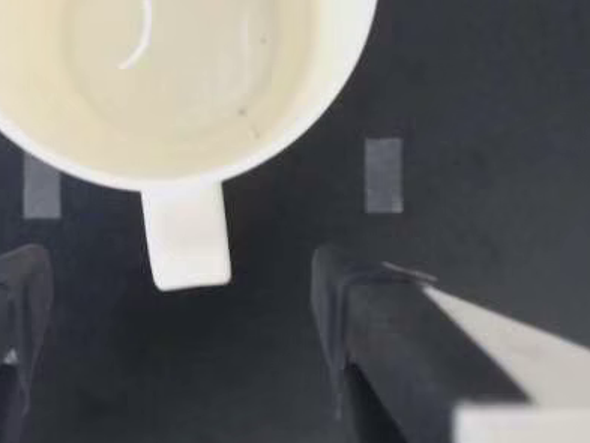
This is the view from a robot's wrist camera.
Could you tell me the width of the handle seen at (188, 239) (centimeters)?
1.5

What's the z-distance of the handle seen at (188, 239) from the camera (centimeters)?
17.5

